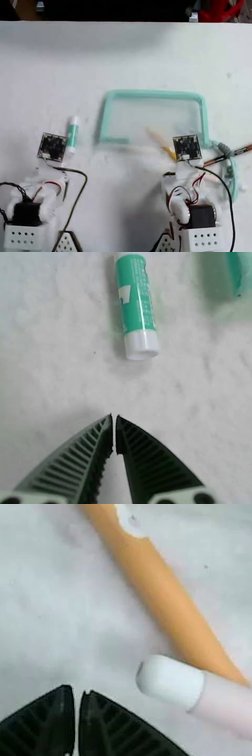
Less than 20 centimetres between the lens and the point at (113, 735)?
yes
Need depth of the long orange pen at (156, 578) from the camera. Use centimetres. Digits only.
15.4
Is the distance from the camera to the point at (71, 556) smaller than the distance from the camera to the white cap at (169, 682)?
no
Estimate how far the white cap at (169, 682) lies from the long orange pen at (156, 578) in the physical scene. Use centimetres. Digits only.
3.5
